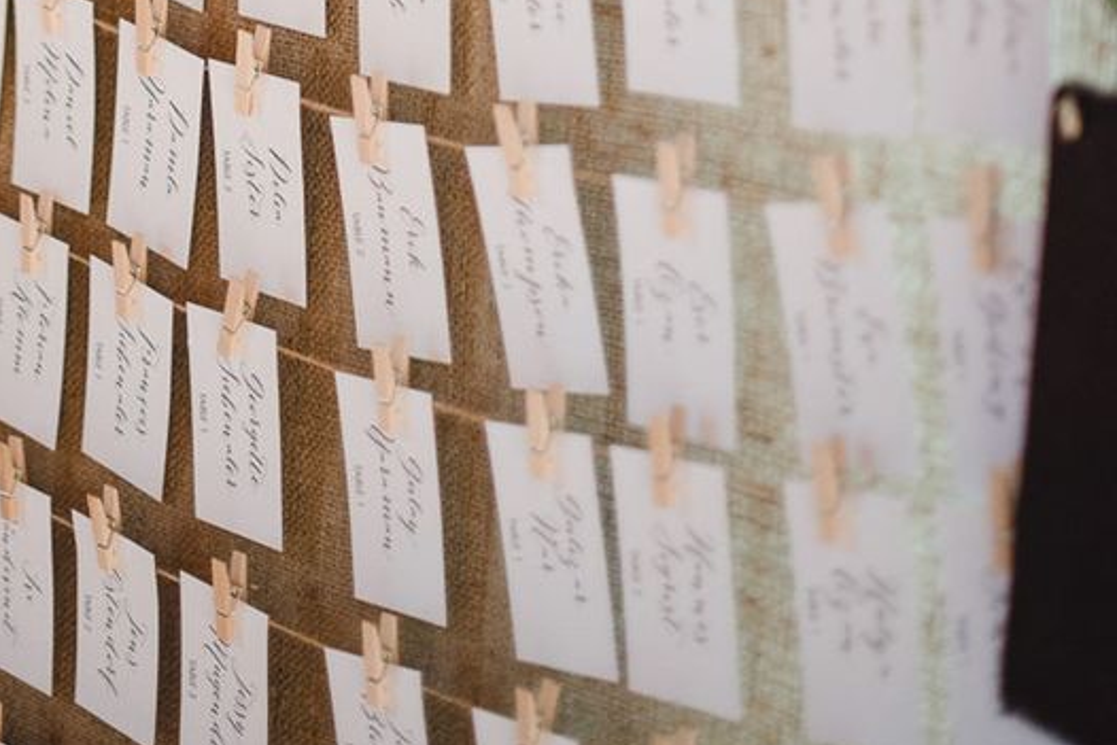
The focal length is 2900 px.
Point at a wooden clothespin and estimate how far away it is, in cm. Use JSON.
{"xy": [519, 143], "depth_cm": 102.3}
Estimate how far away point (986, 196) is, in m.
0.917
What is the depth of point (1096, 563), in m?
0.892
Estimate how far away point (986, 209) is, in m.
0.917
